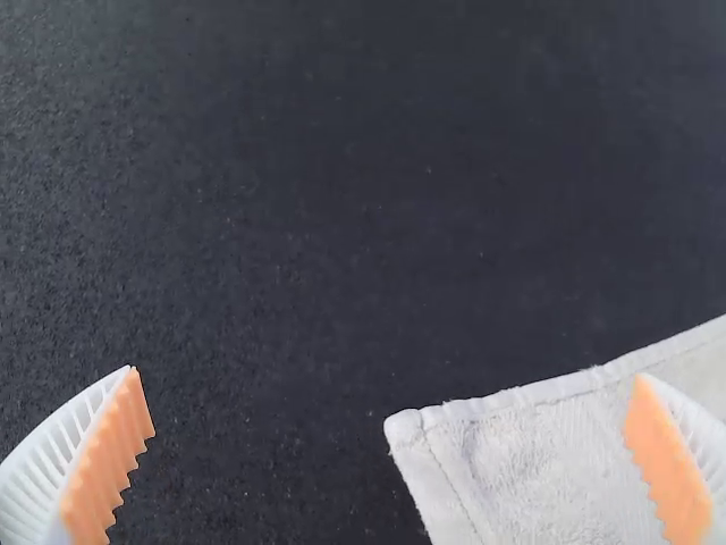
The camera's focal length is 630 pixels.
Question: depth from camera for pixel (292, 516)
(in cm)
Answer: 20 centimeters

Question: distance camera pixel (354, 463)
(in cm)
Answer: 22 centimeters

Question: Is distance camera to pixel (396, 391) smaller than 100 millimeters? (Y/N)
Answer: N

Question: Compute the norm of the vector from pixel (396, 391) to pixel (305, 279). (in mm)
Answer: 58 millimeters

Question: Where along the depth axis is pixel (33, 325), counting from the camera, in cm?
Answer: 22 centimeters

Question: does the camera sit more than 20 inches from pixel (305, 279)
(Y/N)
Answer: N

